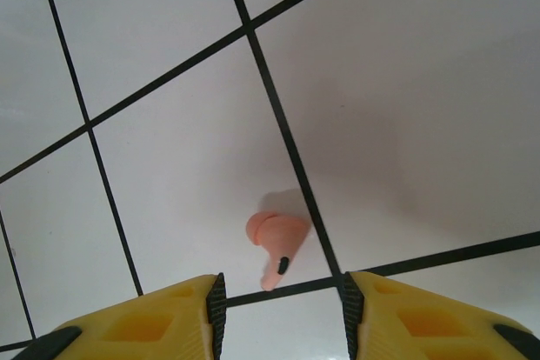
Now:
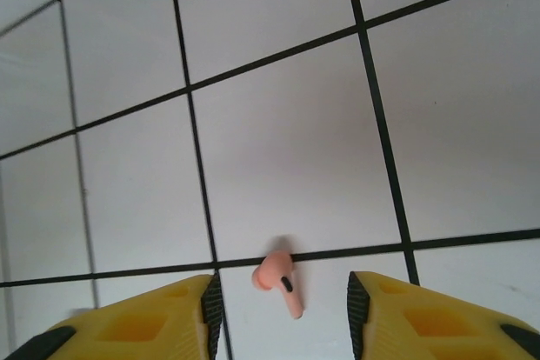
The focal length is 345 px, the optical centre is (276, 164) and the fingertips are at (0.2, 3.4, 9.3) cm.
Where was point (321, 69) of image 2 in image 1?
[216, 82]
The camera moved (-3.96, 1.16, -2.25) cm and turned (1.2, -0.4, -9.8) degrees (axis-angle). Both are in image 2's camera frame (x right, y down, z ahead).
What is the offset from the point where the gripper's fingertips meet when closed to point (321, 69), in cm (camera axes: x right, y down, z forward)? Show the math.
In image 1: (216, 82)
Lens distortion: small
With the camera's turn undone = (216, 82) rotated by (-1.2, 0.4, 9.8) degrees = (233, 81)
Disparity in x = 233 - 321 = -88 px
Pixels from centre = 233 - 276 = -43 px
Depth = (focal length * move right - pixels from centre * move ahead) / disparity = (345 * (-3.96) - (-43) * (-2.25)) / (-88) = (-1366.2 - 96.75) / (-88) = -1462.95 / (-88) = 16.6 cm
Right of the camera = (x - centre x) * depth / focal length = (321 - 276) * 16.6 / 345 = 2.2 cm
Down from the camera = (y - centre y) * depth / focal length = (69 - 164) * 16.6 / 345 = -4.6 cm
Offset = (right, down, depth) - fingertips = (2.2, -4.6, 16.6) - (0.2, 3.4, 9.3) = (2.0, -8.0, 7.3) cm
Would closing now pinch that exact spot? no
